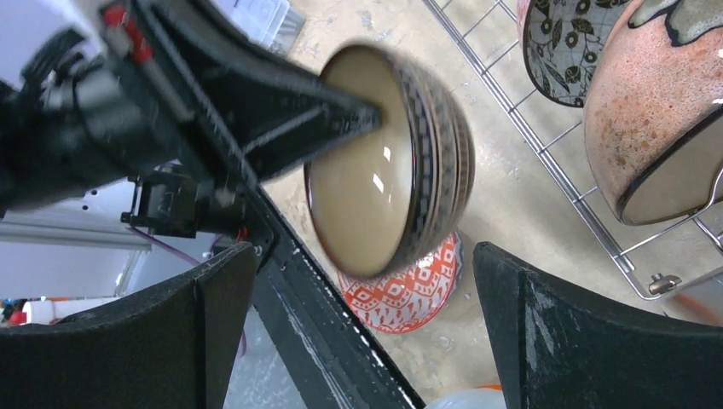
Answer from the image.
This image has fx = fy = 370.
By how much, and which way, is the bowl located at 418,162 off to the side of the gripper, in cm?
Right: 2.0 centimeters
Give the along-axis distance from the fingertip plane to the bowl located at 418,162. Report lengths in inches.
0.8 inches
